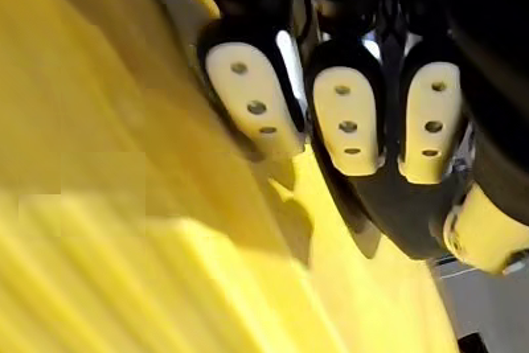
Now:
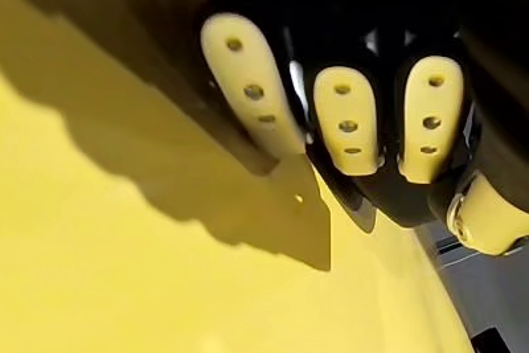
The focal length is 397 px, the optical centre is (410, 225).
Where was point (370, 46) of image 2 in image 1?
moved
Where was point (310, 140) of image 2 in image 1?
on the gripper
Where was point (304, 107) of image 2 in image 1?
on the gripper
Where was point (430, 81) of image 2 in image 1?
moved
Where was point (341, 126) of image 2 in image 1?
on the gripper
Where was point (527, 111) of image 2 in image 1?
on the gripper
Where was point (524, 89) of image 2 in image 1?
on the gripper
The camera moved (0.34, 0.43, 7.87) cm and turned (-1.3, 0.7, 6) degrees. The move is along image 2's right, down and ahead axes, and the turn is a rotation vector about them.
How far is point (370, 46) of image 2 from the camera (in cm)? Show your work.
Match in image 1: it moved, so can't triangulate
Depth by eye ≈ 8.9 cm
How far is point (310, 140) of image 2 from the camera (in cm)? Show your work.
Match in image 1: it moves with the camera, so can't triangulate
Depth by eye ≈ 11.0 cm
